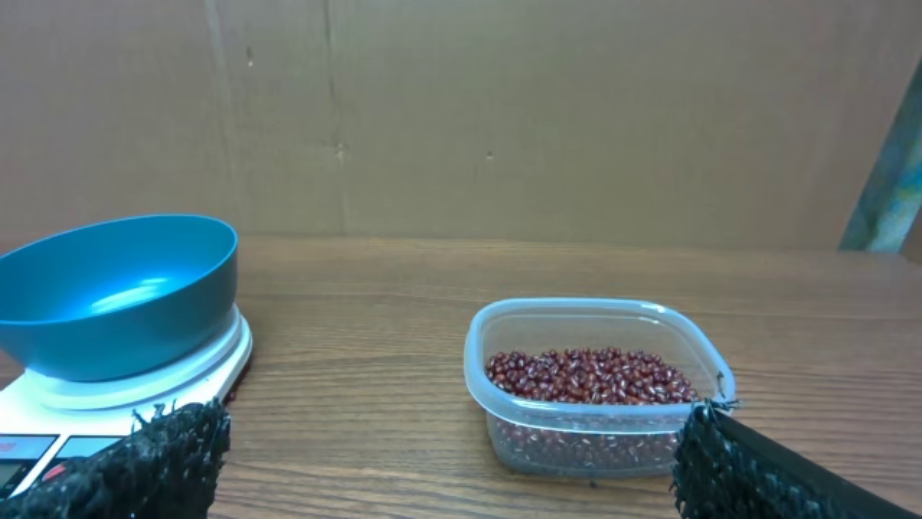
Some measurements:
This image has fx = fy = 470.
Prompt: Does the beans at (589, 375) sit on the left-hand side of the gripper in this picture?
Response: No.

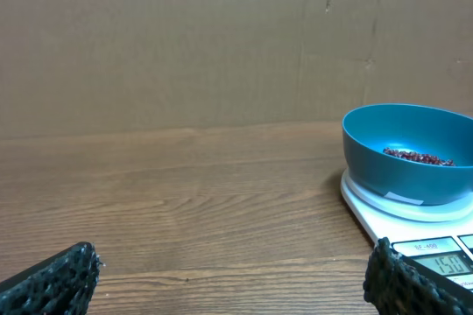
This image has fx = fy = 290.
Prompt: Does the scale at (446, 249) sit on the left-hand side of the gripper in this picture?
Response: No.

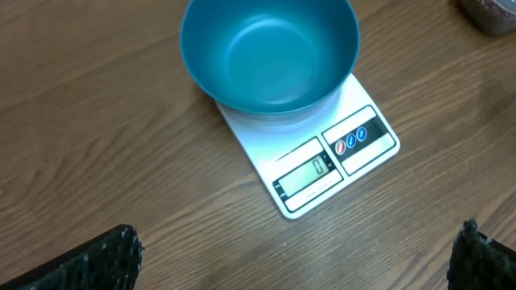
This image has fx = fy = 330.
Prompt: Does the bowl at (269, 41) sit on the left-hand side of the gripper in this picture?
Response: Yes.

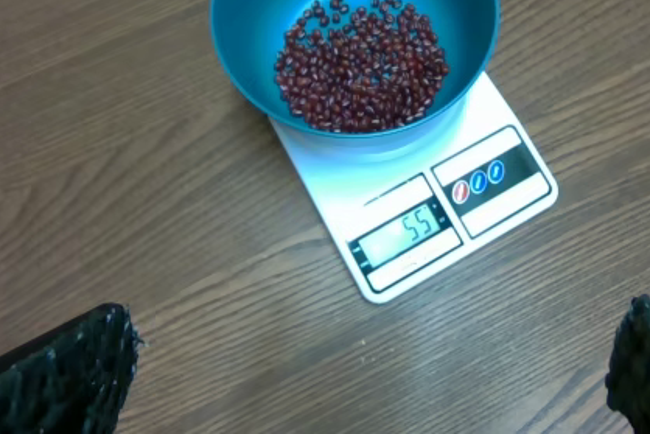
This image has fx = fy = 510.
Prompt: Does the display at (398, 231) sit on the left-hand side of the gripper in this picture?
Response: No.

